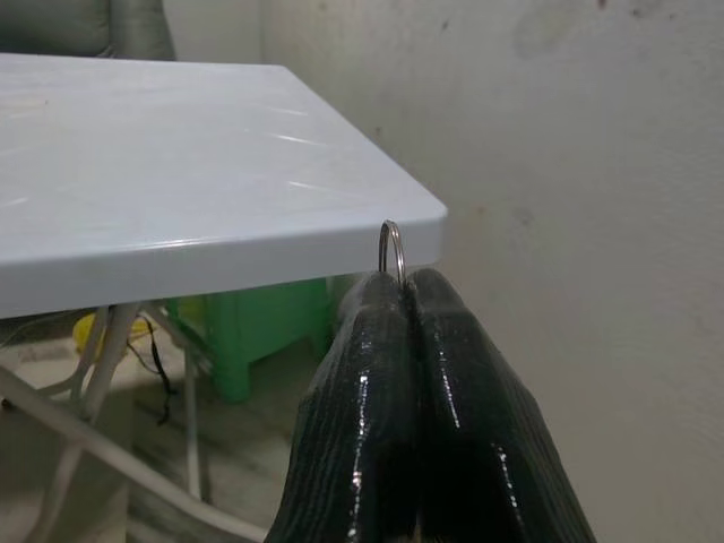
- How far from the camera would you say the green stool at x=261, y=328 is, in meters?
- 0.939 m
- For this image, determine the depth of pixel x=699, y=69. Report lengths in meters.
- 0.286 m
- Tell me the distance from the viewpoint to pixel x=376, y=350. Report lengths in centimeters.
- 6.6 cm
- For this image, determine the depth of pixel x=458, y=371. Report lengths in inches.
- 2.5 in
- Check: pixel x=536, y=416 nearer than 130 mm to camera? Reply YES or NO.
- YES
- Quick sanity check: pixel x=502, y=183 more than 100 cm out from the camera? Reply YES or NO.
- NO
